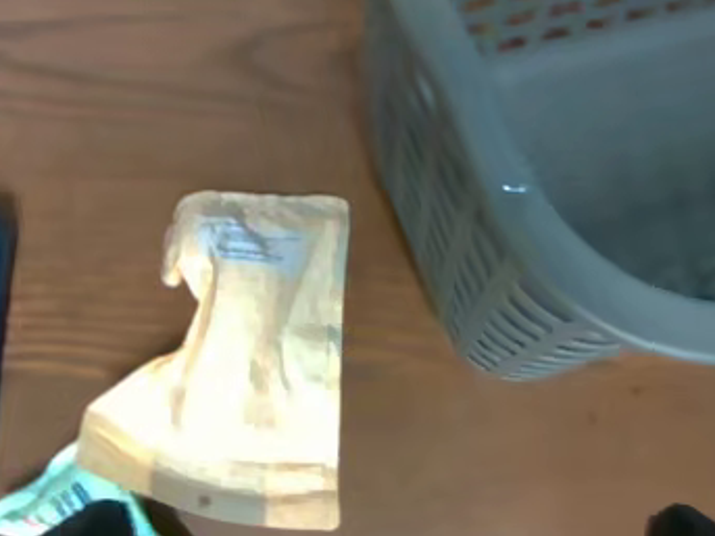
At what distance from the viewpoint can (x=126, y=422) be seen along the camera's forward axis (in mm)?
388

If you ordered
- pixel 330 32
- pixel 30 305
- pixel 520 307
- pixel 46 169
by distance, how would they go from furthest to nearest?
pixel 330 32 > pixel 46 169 > pixel 30 305 > pixel 520 307

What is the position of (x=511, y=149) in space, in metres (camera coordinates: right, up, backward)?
(0.046, 0.035, -0.199)

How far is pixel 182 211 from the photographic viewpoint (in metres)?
0.455

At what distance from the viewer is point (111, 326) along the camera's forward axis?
45.7 centimetres

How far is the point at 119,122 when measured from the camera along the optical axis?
51.7 cm

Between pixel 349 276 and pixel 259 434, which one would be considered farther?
pixel 349 276

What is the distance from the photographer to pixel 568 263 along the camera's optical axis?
18.7cm

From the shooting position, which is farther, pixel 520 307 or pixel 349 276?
pixel 349 276

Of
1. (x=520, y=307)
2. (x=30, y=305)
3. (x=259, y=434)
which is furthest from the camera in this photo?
(x=30, y=305)

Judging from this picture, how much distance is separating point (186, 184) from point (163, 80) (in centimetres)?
9.3

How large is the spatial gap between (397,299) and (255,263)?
106 mm

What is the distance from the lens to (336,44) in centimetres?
55.7

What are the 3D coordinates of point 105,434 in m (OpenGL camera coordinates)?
(-0.139, -0.092, -0.375)

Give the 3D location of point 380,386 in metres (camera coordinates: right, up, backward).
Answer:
(0.016, -0.080, -0.454)

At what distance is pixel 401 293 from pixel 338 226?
66mm

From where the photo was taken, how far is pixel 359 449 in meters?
0.437

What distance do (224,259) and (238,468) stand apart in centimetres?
12.8

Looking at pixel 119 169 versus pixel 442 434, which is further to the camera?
pixel 119 169

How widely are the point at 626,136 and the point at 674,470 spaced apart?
0.244m

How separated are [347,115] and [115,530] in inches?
18.47

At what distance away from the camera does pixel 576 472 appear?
44.0 cm

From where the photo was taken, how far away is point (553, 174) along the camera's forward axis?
487 millimetres
